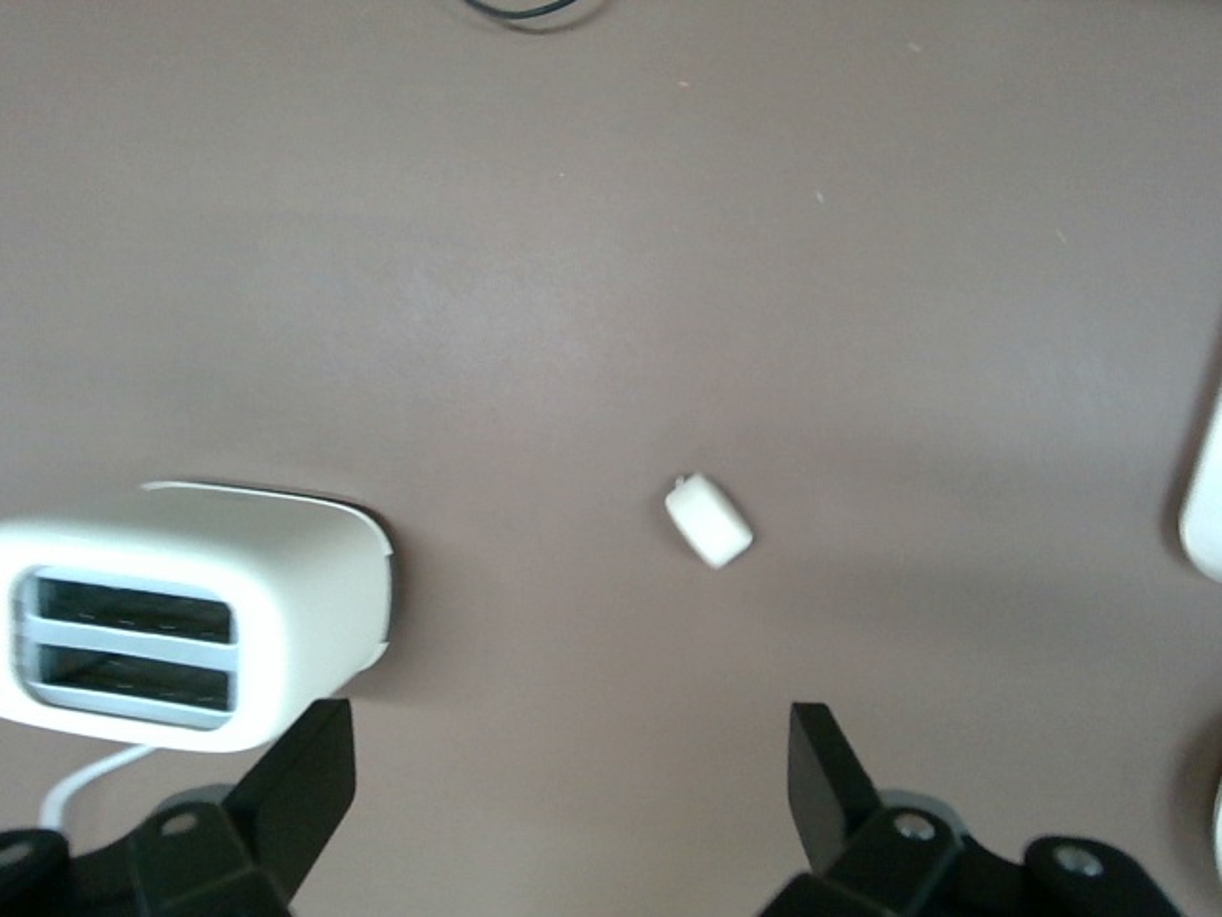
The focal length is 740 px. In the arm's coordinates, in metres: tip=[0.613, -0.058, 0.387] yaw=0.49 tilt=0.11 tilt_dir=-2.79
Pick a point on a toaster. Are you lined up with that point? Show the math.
Toaster: pixel (170, 623)
Spot straight below the gripper: (662, 511)
Error right in the image ≈ -0.293 m
Error up in the image ≈ -0.050 m
Image right, in the arm's axes = (cos(yaw), sin(yaw)) = (cos(0.49), sin(0.49)) = (0.882, 0.471)
Image up, in the arm's axes = (-sin(yaw), cos(yaw)) = (-0.471, 0.882)
Move = error right × image right + error up × image up = -0.293 × (0.882, 0.471) + (-0.050) × (-0.471, 0.882) = (-0.235, -0.182) m
Target = tip + move = (0.613, -0.058) + (-0.235, -0.182) = (0.378, -0.240) m
Distance to move = √((-0.235)² + (-0.182)²) = 0.297 m
Lined up (within 0.02 m)? 0.297 ≥ 0.02, so no
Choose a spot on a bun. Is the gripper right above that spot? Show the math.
Bun: pixel (709, 520)
Spot straight below the gripper: (662, 511)
Error right in the image ≈ 0.034 m
Error up in the image ≈ -0.004 m
Image right, in the arm's axes = (cos(yaw), sin(yaw)) = (cos(0.49), sin(0.49)) = (0.882, 0.471)
Image up, in the arm's axes = (-sin(yaw), cos(yaw)) = (-0.471, 0.882)
Move = error right × image right + error up × image up = 0.034 × (0.882, 0.471) + (-0.004) × (-0.471, 0.882) = (0.032, 0.012) m
Target = tip + move = (0.613, -0.058) + (0.032, 0.012) = (0.645, -0.046) m
Distance to move = √(0.032² + 0.012²) = 0.034 m
Lined up (within 0.02 m)? 0.034 ≥ 0.02, so no
